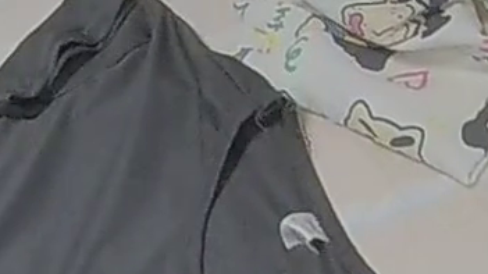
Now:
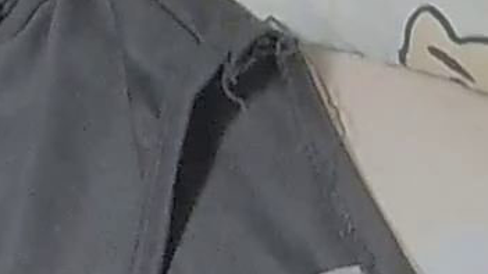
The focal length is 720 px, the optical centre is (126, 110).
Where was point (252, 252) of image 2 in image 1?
[258, 204]
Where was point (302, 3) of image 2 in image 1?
[301, 86]
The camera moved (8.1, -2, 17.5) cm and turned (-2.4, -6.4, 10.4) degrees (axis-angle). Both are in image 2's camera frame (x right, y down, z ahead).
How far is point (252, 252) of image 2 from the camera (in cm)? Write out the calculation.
Same point in image 1: (258, 204)
Lens distortion: small
Without the rotation = (258, 204) rotated by (2.4, 6.4, -10.4) degrees = (355, 142)
Disparity in y = 142 - 252 = -110 px
Pixels from centre = 142 - 110 = 32 px
Depth = (focal length * move down - pixels from centre * move ahead) / disparity = (720 * (-2) - 32 * 17.5) / (-110) = (-1440 - 560) / (-110) = -2000 / (-110) = 18.2 cm
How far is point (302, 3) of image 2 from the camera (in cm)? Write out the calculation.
Same point in image 1: (301, 86)
Lens distortion: small
Without the rotation = (301, 86) rotated by (2.4, 6.4, -10.4) degrees = (379, 15)
Disparity in x = 379 - 302 = 77 px
Pixels from centre = 379 - 126 = 253 px
Depth = (focal length * move right - pixels from centre * move ahead) / disparity = (720 * 8.1 - 253 * 17.5) / 77 = (5832 - 4427.5) / 77 = 1404.5 / 77 = 18.2 cm
